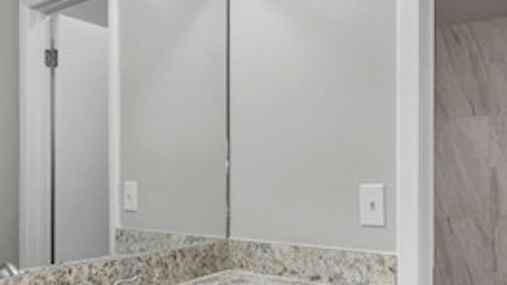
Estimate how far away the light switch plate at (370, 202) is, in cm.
137.4
